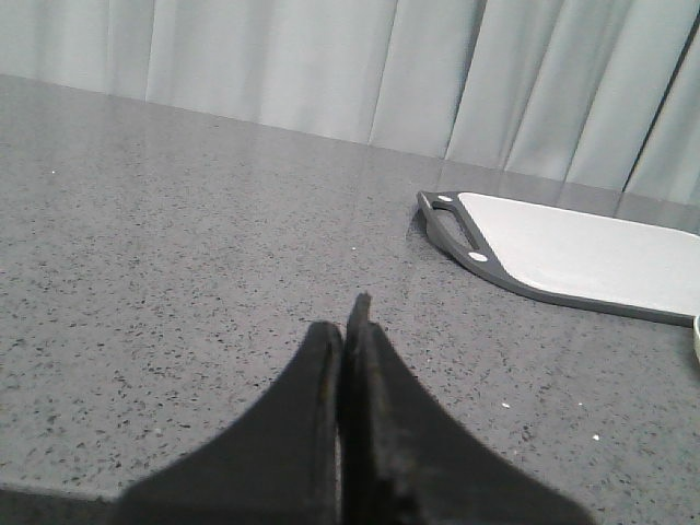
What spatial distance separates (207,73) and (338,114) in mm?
187

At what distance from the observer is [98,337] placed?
0.258 meters

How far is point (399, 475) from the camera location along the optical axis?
6.2cm

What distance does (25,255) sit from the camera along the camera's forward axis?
12.41 inches

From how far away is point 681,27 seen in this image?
72.6 cm

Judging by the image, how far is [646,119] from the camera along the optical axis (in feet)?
2.548

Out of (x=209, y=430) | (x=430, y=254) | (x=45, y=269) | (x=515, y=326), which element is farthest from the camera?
(x=430, y=254)

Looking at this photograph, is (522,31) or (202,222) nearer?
(202,222)

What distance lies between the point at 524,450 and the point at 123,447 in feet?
0.554

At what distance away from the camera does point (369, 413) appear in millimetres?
82

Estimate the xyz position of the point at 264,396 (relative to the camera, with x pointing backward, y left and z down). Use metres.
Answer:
(-0.082, 0.013, 0.024)

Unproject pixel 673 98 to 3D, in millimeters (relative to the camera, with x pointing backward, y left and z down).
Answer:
(-765, -456, -197)

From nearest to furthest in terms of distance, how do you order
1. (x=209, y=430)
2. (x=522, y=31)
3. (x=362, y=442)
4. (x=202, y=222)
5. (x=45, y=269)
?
(x=362, y=442) < (x=209, y=430) < (x=45, y=269) < (x=202, y=222) < (x=522, y=31)

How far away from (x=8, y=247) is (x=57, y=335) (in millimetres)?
100

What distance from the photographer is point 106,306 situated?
0.283 metres

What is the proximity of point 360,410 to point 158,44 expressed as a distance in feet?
2.421

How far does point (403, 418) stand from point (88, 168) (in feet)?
1.520

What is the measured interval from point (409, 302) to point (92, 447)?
207 mm

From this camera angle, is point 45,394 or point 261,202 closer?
point 45,394

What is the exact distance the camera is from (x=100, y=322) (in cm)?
26.9

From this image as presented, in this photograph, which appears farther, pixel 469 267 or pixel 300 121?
pixel 300 121

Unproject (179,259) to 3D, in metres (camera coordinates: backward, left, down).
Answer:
(-0.345, 0.110, 0.014)

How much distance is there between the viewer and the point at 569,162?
2.651 ft
